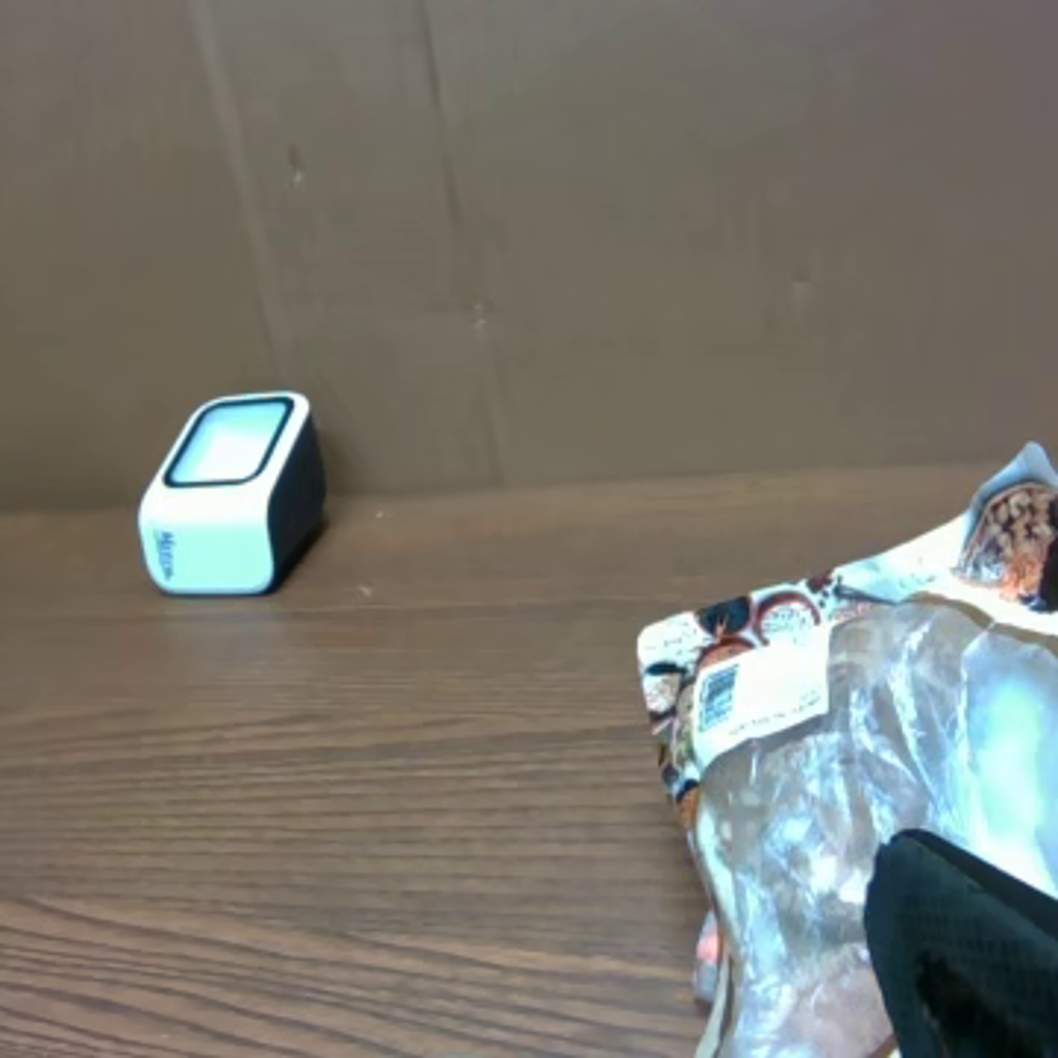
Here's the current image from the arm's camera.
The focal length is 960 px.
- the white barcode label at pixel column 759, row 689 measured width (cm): 4.2
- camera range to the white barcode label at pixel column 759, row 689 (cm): 26.9
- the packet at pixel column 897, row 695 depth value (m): 0.237
